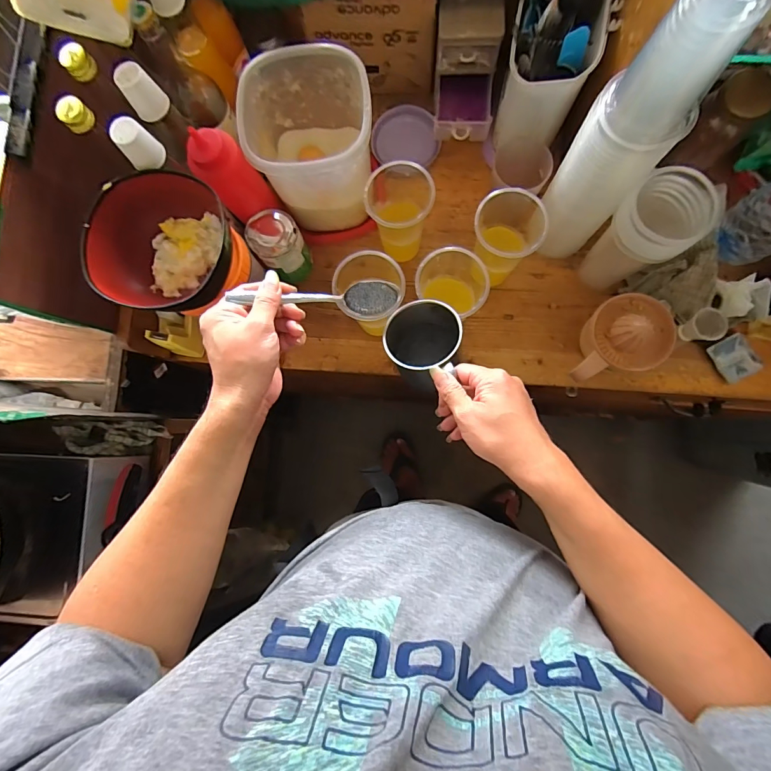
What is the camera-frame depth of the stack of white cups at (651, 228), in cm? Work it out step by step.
Opposite edges: (593, 288), (705, 176)
Real size across the view: about 20.8 cm
Size in pixels = sqrt((705 - 593)^2 + (288 - 176)^2) = 158 px
Focal length: about 390 px
Depth = focal length * real size / size in pixels = 390 * 20.8 / 158 = 51.3 cm
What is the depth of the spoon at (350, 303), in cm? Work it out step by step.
Opposite edges: (225, 299), (399, 299)
Real size across the view: about 17.8 cm
Size in pixels = 399 - 225 = 174 px
Depth = focal length * real size / size in pixels = 390 * 17.8 / 174 = 39.9 cm
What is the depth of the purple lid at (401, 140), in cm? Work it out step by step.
Opposite edges: (371, 139), (438, 140)
Real size across the view: about 11.5 cm
Size in pixels = sqrt((438 - 371)^2 + (140 - 139)^2) = 67 px
Depth = focal length * real size / size in pixels = 390 * 11.5 / 67 = 66.9 cm
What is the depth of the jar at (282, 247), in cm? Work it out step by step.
Opposite edges: (258, 213), (301, 282)
Real size across the view: about 12.5 cm
Size in pixels = sqrt((301 - 258)^2 + (282 - 213)^2) = 81 px
Depth = focal length * real size / size in pixels = 390 * 12.5 / 81 = 60.2 cm
